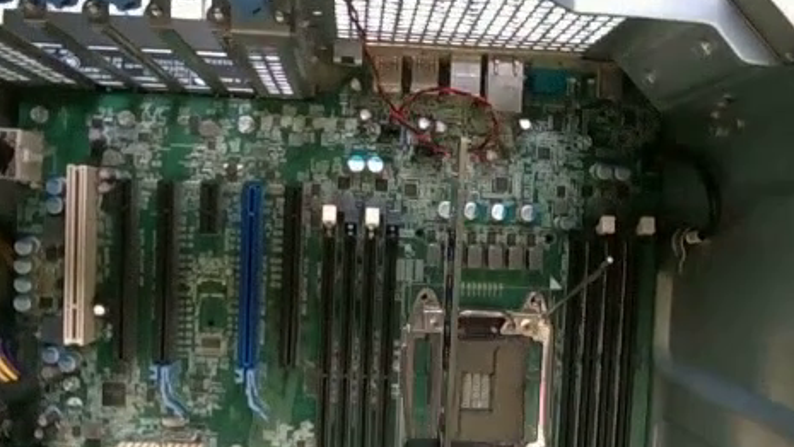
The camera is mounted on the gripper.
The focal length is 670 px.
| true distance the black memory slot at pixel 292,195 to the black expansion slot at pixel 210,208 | 4.1 centimeters. |
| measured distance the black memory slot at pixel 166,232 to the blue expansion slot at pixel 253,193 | 4.6 centimeters. |
